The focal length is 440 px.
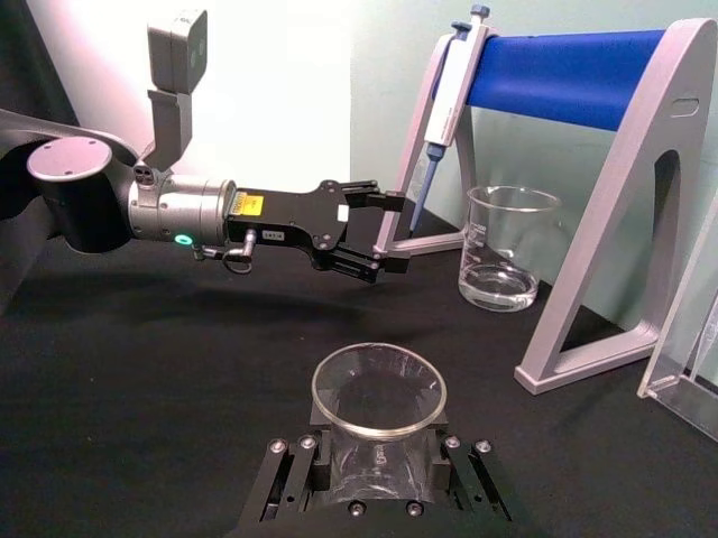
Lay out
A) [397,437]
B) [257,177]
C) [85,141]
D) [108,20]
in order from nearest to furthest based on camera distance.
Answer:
[397,437] < [85,141] < [108,20] < [257,177]

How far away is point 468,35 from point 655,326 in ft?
1.09

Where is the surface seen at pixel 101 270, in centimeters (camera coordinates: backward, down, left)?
(-54.5, 0.2, 31.6)

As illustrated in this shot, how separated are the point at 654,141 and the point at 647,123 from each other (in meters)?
0.02

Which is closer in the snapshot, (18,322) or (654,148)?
(654,148)

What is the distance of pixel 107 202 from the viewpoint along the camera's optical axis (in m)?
0.34

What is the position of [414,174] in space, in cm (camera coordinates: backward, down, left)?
(-55.3, -11.9, -7.3)

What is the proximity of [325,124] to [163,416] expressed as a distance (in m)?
0.81

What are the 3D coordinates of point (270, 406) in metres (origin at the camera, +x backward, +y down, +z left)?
(-0.342, 0.106, 0.066)

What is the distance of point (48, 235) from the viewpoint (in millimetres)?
621

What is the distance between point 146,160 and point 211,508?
0.24 m

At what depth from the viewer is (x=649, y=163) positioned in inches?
11.92

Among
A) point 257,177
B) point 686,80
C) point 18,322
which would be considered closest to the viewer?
point 686,80

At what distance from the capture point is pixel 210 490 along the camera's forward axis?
10.82 inches

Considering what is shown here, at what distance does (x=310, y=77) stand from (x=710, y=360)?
856 mm

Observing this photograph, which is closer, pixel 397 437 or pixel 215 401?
pixel 397 437

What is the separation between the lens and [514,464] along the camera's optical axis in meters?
0.30

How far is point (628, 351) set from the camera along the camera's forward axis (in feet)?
1.29

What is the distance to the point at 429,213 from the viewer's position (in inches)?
29.73

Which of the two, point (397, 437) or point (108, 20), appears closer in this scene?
point (397, 437)

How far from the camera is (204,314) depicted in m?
0.46

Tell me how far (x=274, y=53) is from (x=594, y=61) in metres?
0.73

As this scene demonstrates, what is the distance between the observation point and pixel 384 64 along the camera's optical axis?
2.727 feet
